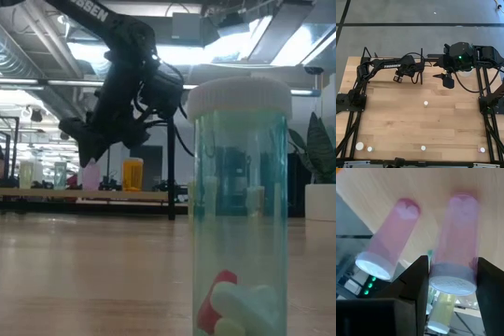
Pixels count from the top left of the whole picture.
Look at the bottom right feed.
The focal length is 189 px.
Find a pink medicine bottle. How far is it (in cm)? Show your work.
Location: (456, 237)
Edges: (437, 243), (476, 245)
Size in pixels = sqrt((476 - 437)**2 + (245 - 243)**2) = 39 px
Actual size ~ 2.1 cm
Depth = focal length * actual size / size in pixels = 189 * 2.1 / 39 = 10.2 cm
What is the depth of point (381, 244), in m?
0.132
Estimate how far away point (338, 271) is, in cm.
291.7
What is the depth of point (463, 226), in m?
0.109
